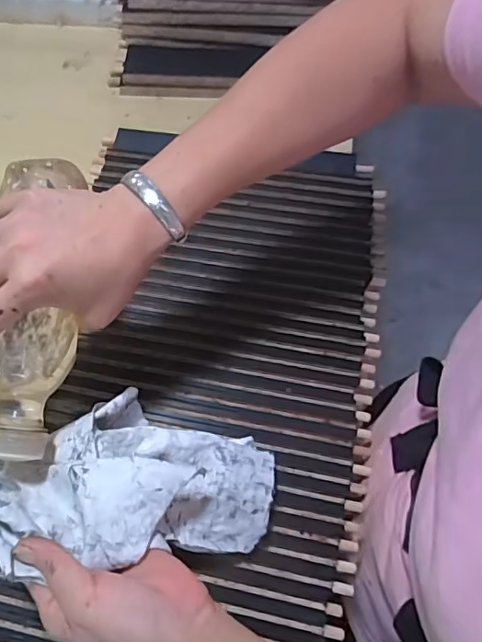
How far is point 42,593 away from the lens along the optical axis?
304 mm

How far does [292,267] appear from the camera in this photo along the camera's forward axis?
1.748 ft

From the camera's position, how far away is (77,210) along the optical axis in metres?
0.311

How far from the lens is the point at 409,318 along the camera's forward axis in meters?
1.613

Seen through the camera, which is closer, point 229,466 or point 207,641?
point 207,641

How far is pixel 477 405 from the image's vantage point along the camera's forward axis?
0.314 meters

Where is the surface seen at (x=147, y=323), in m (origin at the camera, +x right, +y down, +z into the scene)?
(-0.097, 0.002, 0.482)

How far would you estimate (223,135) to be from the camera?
1.072 ft

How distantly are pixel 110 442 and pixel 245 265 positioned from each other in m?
0.237

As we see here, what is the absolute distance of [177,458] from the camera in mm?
383

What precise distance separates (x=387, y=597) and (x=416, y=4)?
0.400 m

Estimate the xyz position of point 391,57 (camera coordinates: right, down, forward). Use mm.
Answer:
(80, -159, 341)

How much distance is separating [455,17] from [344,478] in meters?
0.325

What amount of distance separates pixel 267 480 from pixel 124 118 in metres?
0.497

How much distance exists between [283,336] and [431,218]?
126.3 cm

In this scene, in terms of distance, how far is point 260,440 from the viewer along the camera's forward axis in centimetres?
45.5

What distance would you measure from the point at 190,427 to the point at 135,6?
0.559 meters

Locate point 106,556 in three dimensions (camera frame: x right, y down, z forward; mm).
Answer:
(-90, 146, 316)

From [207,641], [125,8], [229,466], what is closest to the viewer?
[207,641]

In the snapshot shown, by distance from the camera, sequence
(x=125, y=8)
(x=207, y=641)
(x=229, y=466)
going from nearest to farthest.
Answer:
(x=207, y=641) < (x=229, y=466) < (x=125, y=8)

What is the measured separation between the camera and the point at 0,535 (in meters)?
0.298
